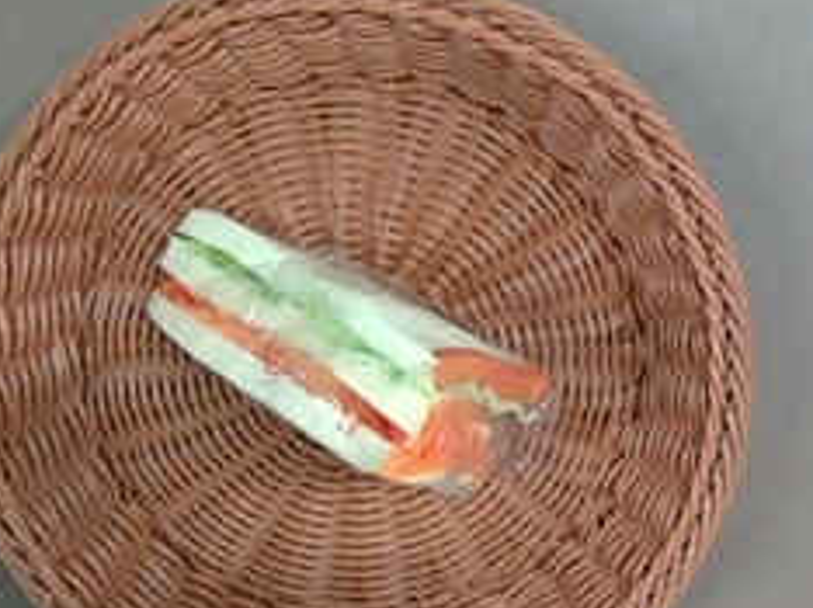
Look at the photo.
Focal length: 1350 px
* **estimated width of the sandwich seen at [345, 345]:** 5.6 centimetres.
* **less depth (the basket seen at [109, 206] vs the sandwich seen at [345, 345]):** The sandwich.
